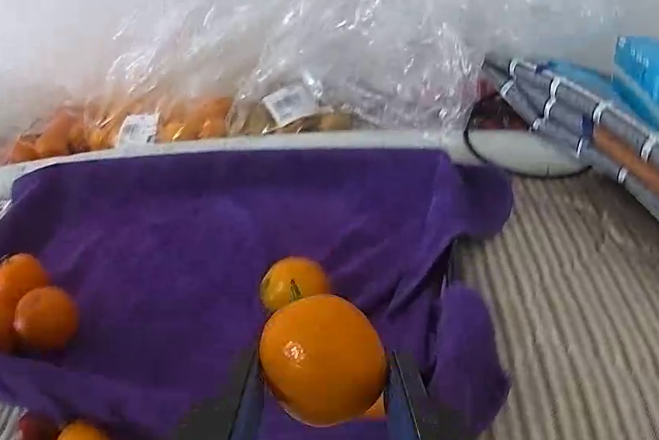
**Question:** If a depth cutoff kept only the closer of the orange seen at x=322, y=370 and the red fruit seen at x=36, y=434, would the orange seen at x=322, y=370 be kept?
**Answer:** yes

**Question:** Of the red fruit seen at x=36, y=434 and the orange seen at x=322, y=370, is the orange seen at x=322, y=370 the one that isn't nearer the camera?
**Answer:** no

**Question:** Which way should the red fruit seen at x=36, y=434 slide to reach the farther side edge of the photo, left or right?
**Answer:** right

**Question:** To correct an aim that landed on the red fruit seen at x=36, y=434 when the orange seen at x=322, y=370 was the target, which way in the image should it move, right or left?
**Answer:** right

